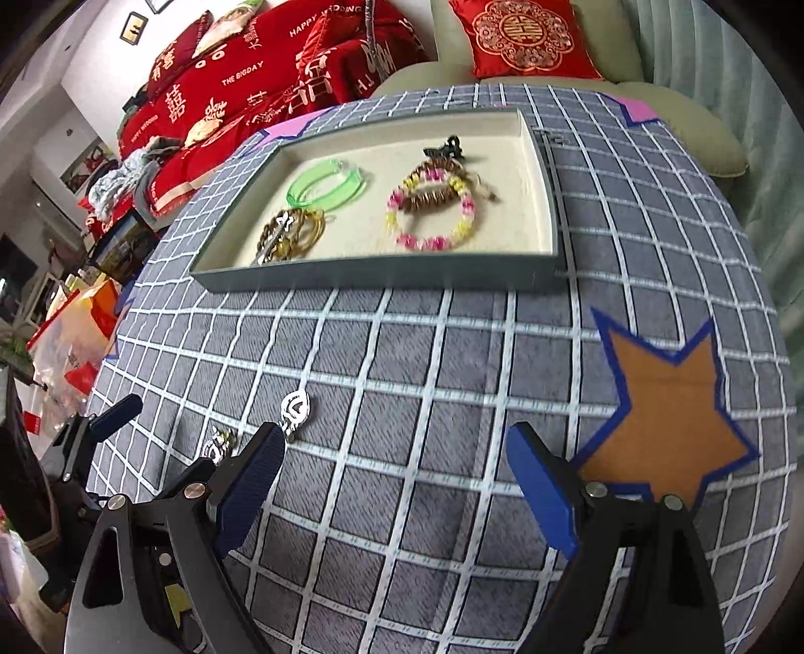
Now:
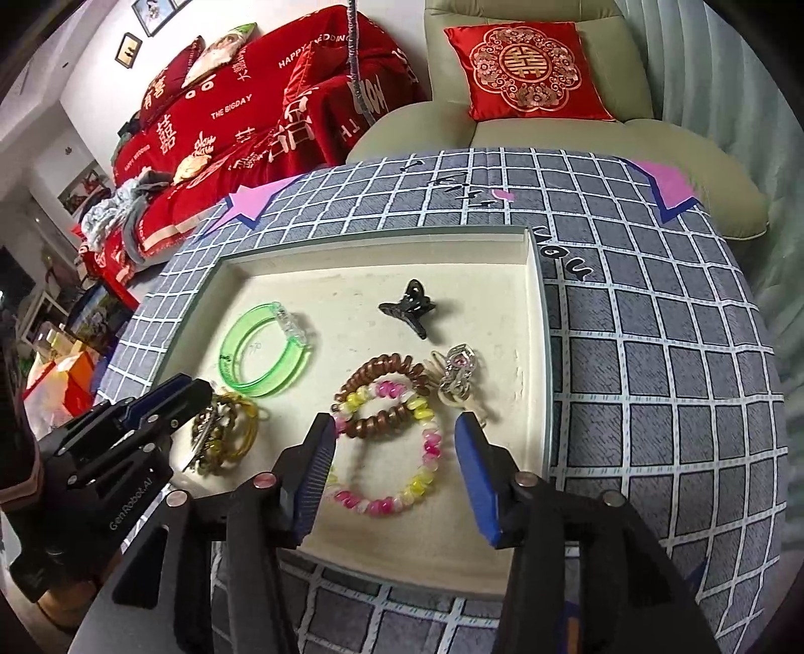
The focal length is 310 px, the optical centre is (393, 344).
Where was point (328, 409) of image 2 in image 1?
[385, 206]
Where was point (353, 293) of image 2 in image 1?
[396, 154]
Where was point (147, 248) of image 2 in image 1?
[159, 208]
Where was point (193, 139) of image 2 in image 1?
[204, 105]
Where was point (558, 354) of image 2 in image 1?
[549, 174]
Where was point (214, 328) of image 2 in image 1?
[273, 193]
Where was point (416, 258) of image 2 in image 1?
[442, 133]
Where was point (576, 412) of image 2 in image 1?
[567, 200]
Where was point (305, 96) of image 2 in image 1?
[324, 55]
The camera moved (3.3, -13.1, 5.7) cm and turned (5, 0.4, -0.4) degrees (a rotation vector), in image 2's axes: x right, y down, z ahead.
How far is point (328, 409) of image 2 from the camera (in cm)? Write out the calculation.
In image 1: (385, 206)
Lens distortion: too large to triangulate
Estimated depth ≈ 18.7 cm
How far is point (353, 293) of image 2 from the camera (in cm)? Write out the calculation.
In image 1: (396, 154)
Lens distortion: too large to triangulate
Estimated depth ≈ 23.3 cm
